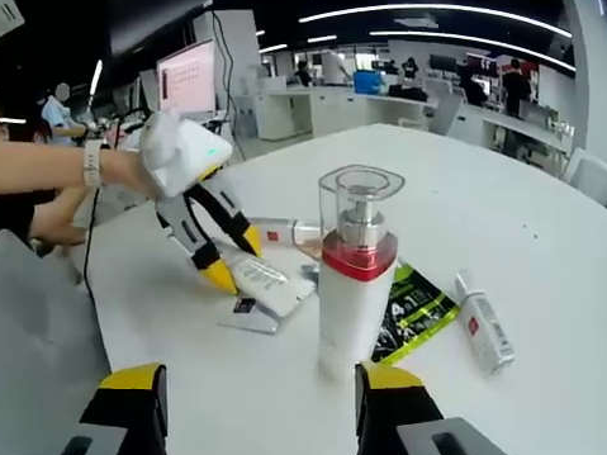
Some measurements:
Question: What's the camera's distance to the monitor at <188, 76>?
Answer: about 67.2 centimeters

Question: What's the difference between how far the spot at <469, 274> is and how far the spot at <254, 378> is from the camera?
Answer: about 5.7 centimeters

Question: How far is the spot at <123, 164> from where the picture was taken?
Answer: about 23.1 centimeters

